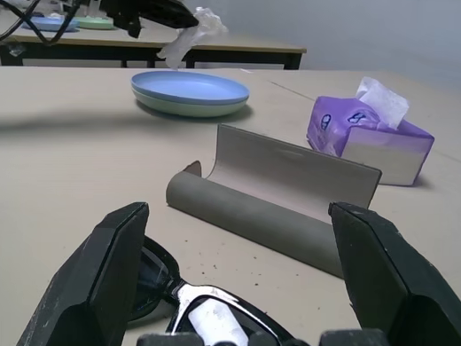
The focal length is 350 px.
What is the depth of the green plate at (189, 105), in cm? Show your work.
True span ≈ 14.5 cm
Endpoints: (138, 100), (238, 110)
Apparent span = √((238 - 138)² + (110 - 100)²) = 100 px
Distance = focal length · true span / apparent span = 350 · 14.5 / 100 = 50.8 cm
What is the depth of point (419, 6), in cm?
148.0
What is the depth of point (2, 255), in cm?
21.4
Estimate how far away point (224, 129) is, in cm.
33.5
